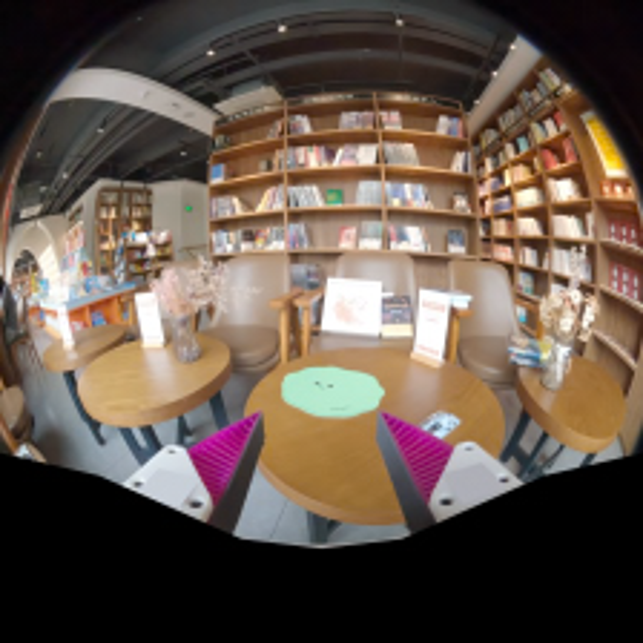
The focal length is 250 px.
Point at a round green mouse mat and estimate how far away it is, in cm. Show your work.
Position in the image: (331, 391)
Opposite edges: (282, 393), (383, 393)
Size in pixels = 383 - 282 = 101 px
Actual size ~ 24.3 cm
Depth = focal length * actual size / size in pixels = 250 * 24.3 / 101 = 60.1 cm
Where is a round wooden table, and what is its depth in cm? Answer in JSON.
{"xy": [340, 460], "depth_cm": 38.1}
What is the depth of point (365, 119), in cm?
165.1
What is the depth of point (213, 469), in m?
0.088
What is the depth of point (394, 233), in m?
2.055
